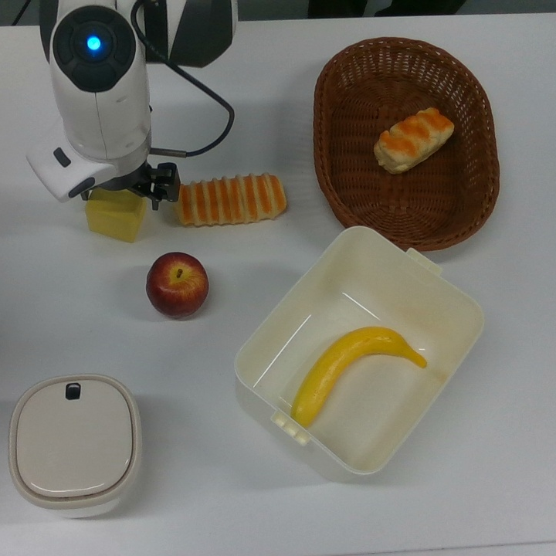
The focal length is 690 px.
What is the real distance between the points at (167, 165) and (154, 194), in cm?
5.2
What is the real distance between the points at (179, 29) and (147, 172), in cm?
20.9
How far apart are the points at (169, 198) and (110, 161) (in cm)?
17.2
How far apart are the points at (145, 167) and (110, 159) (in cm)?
10.4
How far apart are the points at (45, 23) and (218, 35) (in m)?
0.16
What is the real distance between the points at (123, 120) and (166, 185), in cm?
19.6
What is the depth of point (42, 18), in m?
0.63
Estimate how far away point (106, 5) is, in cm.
58.1
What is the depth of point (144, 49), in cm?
64.5
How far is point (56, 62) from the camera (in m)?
0.57
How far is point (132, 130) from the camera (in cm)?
64.5
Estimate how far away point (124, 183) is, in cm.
76.2
